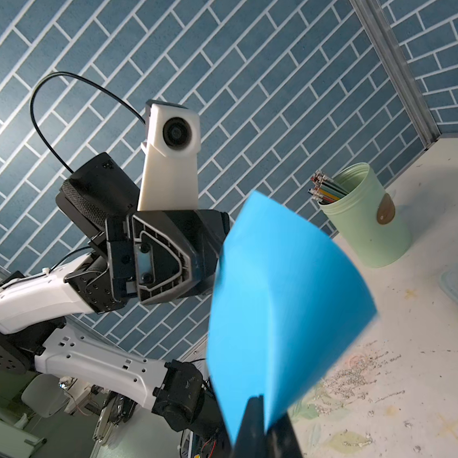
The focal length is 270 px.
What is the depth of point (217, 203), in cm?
69.4
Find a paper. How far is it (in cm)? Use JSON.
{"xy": [280, 342], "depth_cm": 8.6}
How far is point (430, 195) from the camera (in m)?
0.550
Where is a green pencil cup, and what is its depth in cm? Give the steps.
Pixel: (364, 216)
Edges: (337, 175), (396, 259)
Span in the image = sqrt((396 - 337)^2 + (259 - 175)^2) = 103 px
Actual span: about 18.3 cm
Depth = focal length * actual span / span in the image = 270 * 18.3 / 103 = 48.0 cm
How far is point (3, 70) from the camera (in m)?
0.524
